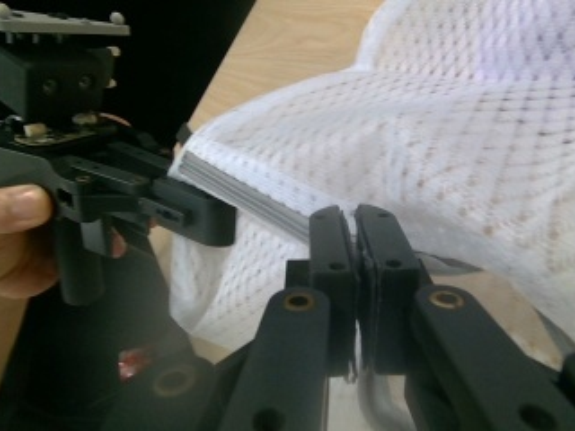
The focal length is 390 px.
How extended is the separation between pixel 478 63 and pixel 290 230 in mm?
116

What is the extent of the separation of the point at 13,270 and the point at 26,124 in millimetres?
84

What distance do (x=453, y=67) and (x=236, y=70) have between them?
306mm

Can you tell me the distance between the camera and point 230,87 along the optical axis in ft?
1.402

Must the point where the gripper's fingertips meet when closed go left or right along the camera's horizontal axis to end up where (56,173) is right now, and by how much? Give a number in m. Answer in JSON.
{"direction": "left", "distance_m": 0.097}

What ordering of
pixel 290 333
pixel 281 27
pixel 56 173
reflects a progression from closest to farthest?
pixel 290 333
pixel 56 173
pixel 281 27

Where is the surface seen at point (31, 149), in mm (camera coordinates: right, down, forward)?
(-94, -24, 149)

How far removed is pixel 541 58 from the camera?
141 mm

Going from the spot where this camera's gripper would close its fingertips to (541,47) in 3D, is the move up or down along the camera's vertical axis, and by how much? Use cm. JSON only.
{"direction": "up", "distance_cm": 7.0}

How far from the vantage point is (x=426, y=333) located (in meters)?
0.062

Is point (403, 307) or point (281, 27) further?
point (281, 27)

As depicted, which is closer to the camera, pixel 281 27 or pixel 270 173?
pixel 270 173

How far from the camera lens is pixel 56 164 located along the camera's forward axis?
14.5 centimetres

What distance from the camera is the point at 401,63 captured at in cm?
18.6

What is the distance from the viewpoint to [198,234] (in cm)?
14.5

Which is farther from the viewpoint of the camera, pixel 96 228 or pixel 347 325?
pixel 96 228

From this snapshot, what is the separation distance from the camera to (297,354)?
0.183ft

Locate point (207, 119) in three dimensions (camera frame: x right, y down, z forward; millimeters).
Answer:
(-90, -109, 451)

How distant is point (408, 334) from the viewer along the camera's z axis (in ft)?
0.240

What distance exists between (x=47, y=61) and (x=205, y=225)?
0.081 m

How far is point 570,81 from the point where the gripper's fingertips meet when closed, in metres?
0.104

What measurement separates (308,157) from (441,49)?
99 millimetres

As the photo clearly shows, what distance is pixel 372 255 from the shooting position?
0.076 metres

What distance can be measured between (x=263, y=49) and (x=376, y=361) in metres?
0.375

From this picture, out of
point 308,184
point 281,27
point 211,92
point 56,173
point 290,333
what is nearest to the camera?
point 290,333

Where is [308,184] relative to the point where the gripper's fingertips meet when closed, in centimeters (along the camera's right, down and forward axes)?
(-1.0, -1.6, 0.5)

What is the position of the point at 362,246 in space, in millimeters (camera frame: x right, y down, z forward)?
(16, 7, 83)
